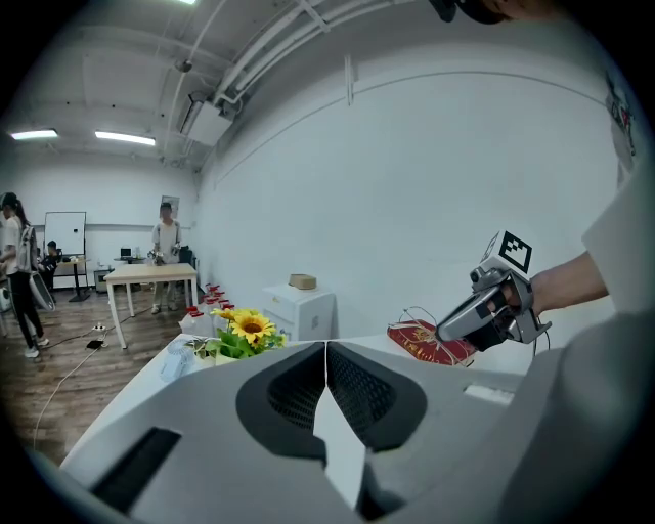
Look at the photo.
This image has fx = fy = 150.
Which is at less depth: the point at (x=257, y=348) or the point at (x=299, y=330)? The point at (x=257, y=348).
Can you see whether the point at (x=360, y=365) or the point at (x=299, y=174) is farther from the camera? The point at (x=299, y=174).
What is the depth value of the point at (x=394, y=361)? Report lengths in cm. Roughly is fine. Around 7cm.
